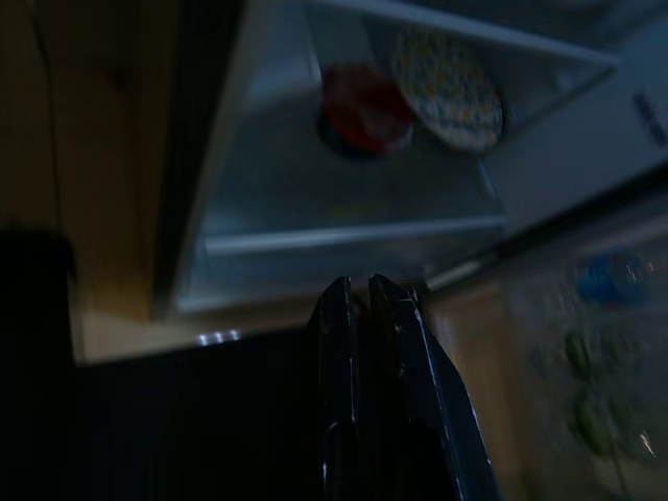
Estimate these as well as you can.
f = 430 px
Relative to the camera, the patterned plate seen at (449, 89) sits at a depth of 22 in.
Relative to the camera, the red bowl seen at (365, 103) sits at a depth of 21 in.
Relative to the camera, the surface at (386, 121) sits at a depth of 21 in.
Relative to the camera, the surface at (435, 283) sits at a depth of 31 in.
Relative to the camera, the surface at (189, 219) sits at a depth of 12 in.
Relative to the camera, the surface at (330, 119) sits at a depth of 18 in.
